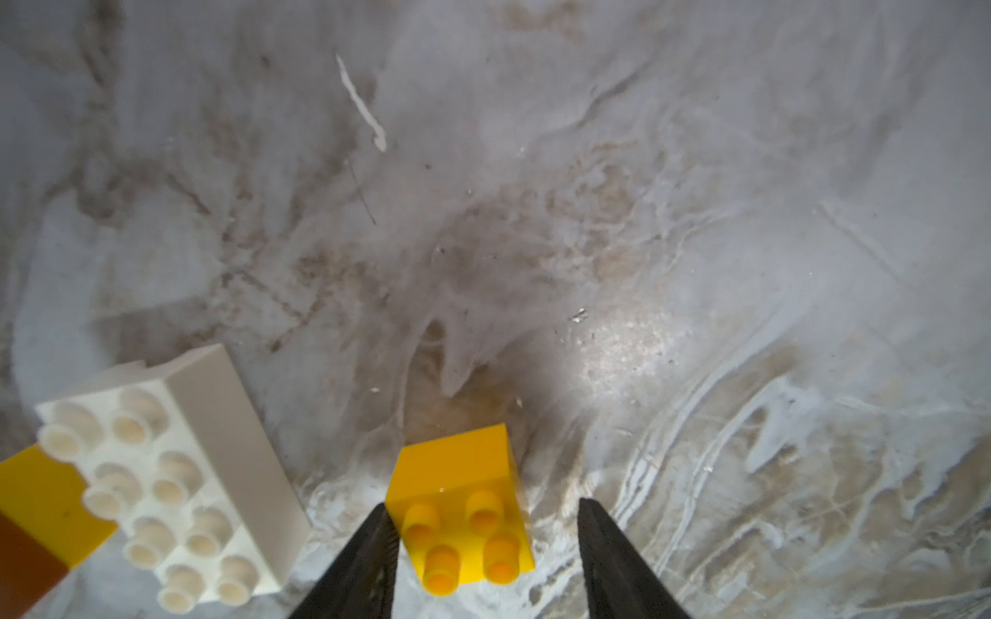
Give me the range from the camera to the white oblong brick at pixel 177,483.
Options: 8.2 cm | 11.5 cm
8.2 cm
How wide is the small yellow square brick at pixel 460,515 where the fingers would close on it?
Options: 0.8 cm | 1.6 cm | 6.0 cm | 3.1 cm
3.1 cm
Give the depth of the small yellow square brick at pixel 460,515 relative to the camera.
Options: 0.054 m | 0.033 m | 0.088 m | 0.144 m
0.088 m
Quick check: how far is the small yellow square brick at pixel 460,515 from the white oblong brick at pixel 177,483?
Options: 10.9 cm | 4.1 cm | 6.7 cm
6.7 cm
